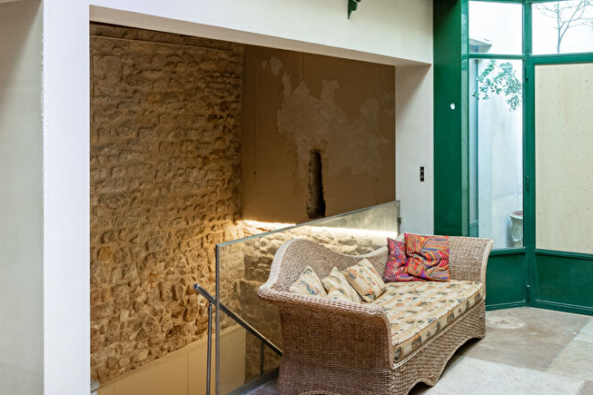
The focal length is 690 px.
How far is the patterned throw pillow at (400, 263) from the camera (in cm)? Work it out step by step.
Edge pixels: (394, 238), (394, 282)
Physical span ≈ 32.1 cm
Span in the image = 282 - 238 = 44 px
Distance = focal length * physical span / span in the image = 690 * 32.1 / 44 = 503.4 cm
